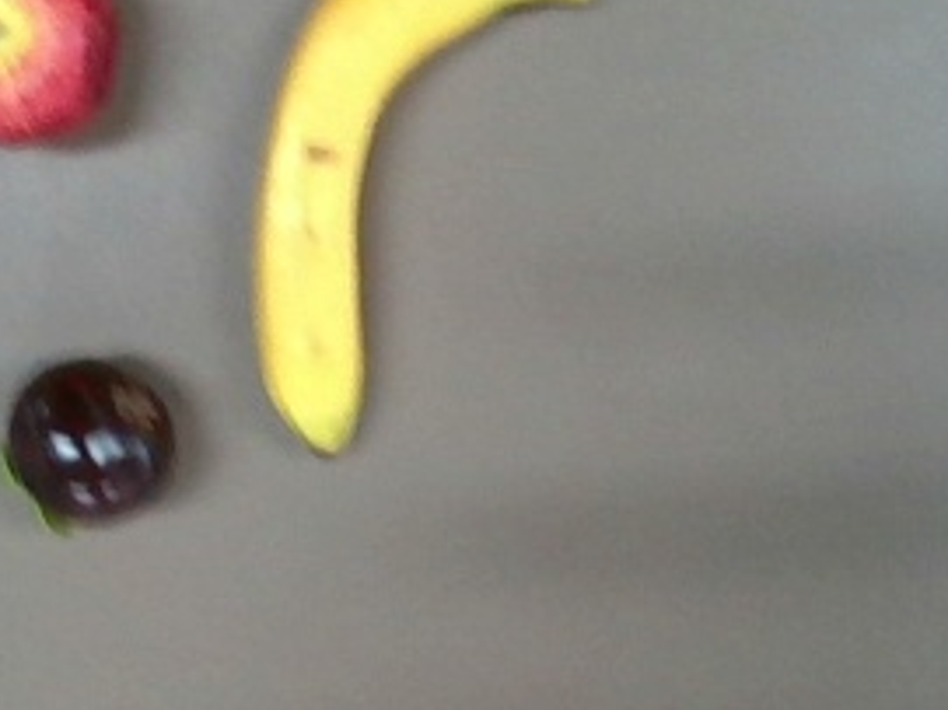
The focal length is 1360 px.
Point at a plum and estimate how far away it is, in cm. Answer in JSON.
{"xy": [85, 442], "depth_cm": 46.6}
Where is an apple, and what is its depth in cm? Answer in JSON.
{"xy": [12, 36], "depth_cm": 42.8}
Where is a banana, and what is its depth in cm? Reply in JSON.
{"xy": [355, 159], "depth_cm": 46.0}
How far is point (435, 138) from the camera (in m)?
0.491
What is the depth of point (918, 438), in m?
0.508
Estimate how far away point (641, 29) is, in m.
0.481
